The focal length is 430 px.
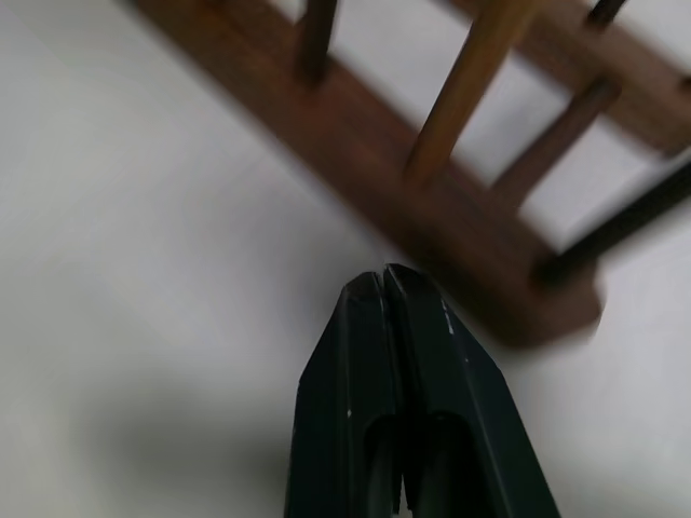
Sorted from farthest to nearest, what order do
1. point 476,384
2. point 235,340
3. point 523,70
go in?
point 523,70 → point 235,340 → point 476,384

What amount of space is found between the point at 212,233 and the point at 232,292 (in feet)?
0.05

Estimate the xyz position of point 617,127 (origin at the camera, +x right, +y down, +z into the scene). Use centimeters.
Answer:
(9.9, -4.7, 15.2)

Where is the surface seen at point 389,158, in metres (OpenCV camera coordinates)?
(0.012, -0.025, 0.106)

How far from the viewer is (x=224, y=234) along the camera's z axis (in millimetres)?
103

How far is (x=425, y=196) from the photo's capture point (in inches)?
4.11

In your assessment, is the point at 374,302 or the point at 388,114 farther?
the point at 388,114

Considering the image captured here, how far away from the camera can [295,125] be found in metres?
0.11

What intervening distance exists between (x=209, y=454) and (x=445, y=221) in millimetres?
72

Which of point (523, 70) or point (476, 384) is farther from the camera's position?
point (523, 70)

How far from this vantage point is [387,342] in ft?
0.22

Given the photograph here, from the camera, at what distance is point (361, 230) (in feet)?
0.35

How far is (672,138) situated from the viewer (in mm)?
149

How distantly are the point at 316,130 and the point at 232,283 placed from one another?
43mm

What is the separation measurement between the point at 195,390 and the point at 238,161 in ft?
0.19

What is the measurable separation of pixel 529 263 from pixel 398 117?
0.05m

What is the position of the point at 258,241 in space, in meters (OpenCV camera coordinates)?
(-0.020, -0.004, 0.103)

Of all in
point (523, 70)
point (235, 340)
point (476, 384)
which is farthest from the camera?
point (523, 70)

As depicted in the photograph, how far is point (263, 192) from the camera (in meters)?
0.11

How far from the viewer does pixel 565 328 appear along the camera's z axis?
9.3 centimetres

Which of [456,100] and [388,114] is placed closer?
[456,100]

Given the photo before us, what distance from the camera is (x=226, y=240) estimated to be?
0.10 m
